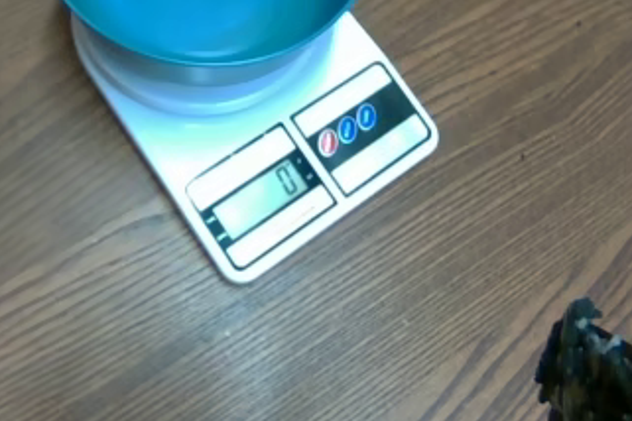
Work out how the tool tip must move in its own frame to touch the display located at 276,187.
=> Right by 0.5in; down by 4.5in; forward by 9.0in
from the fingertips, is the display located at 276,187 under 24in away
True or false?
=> True
